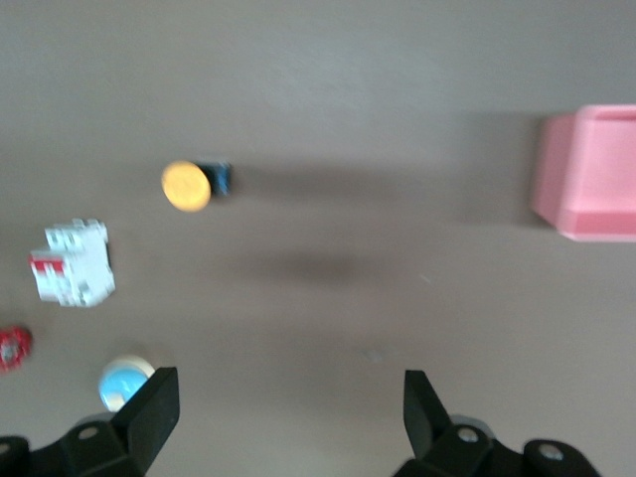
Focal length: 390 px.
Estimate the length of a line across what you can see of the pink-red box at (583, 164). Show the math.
Real size ≈ 11.2 cm
Edge pixels: (583, 107), (583, 240)
Size in pixels = 240 - 107 = 133 px
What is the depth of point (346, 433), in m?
0.48
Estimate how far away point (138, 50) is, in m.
0.36
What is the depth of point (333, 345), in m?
0.44
